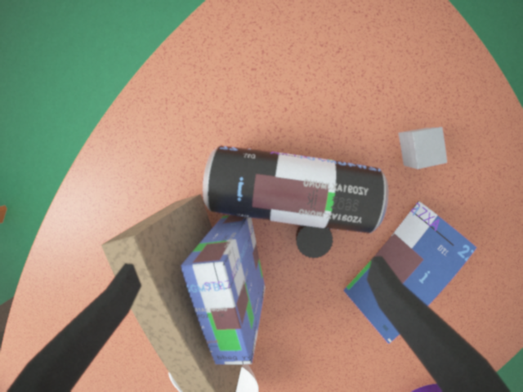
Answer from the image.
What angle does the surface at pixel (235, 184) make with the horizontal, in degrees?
4

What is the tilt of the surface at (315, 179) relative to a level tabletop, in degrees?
29

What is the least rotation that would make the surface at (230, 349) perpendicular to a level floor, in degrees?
90

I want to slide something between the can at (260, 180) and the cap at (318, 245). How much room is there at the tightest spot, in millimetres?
4

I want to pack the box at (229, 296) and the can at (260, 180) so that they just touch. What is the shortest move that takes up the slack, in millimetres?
4

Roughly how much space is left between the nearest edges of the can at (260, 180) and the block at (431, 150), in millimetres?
31

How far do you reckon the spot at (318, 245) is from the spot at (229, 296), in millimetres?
108

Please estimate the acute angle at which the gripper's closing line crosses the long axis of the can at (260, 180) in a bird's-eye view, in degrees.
9

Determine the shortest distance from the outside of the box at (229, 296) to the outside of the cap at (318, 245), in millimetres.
37

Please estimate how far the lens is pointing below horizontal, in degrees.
77

